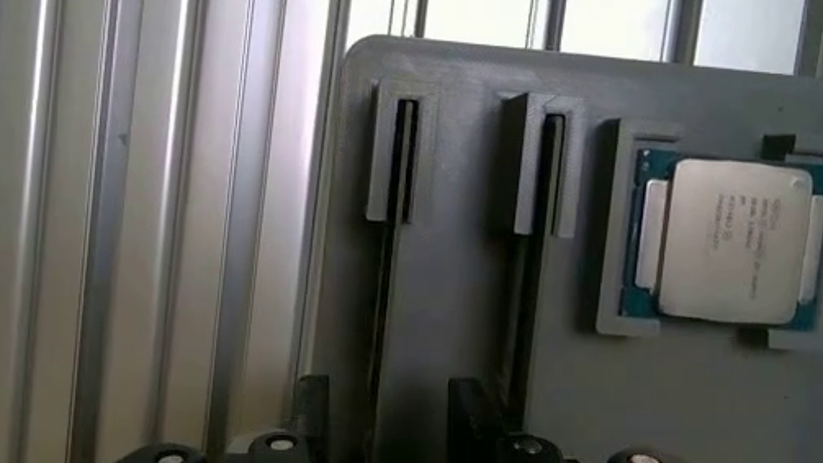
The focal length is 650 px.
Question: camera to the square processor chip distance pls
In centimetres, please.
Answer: Around 16.7 centimeters

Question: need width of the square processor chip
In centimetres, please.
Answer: Around 5.1 centimeters

